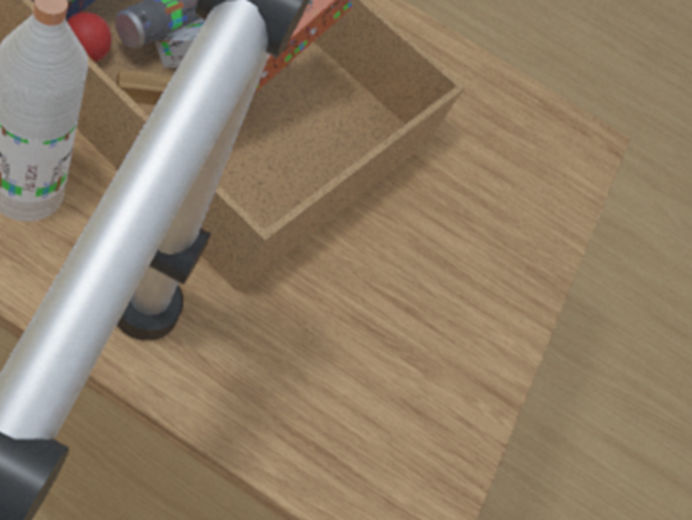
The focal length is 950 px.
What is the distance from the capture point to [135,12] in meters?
1.173

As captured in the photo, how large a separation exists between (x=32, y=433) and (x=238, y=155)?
0.740m

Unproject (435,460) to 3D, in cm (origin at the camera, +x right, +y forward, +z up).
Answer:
(9.9, 110.2, -22.5)

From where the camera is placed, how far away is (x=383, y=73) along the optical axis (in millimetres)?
1330

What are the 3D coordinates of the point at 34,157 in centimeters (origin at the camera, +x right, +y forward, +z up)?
(-32.8, 97.1, 10.8)

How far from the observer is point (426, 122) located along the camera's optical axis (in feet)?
4.058

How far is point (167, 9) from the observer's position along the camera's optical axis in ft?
3.948

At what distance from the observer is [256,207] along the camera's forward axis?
1192 mm

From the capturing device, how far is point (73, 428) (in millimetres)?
1786

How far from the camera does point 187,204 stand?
0.843 meters

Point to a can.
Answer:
(159,15)

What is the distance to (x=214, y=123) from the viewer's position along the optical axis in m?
0.605
